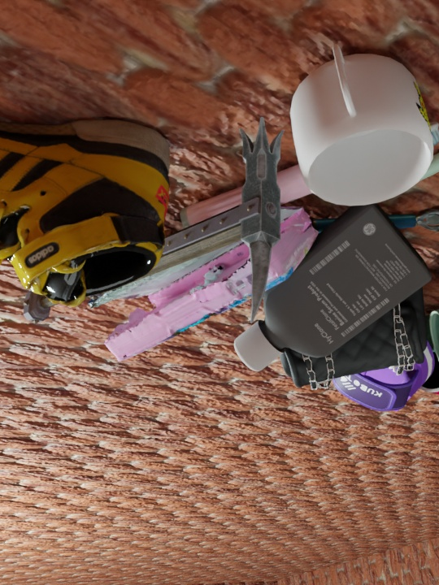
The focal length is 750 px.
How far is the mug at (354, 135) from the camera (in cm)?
51.1
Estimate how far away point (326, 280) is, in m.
0.619
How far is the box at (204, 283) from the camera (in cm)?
65.6
